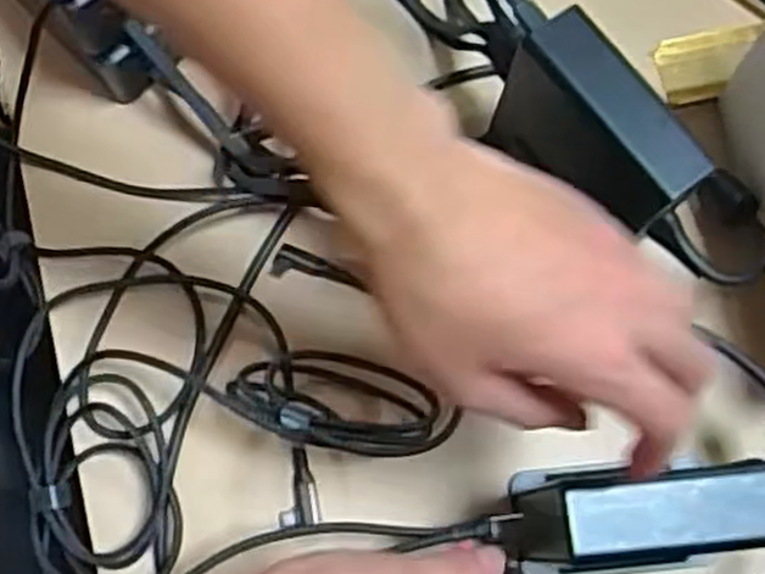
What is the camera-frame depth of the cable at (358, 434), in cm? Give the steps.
Edges: (229, 381), (457, 427)
True size across the view ~ 12.0 cm
Size in pixels = sqrt((457 - 229)**2 + (427 - 381)**2) = 233 px
Focal length ~ 930 px
Distance = focal length * true size / size in pixels = 930 * 12.0 / 233 = 47.9 cm
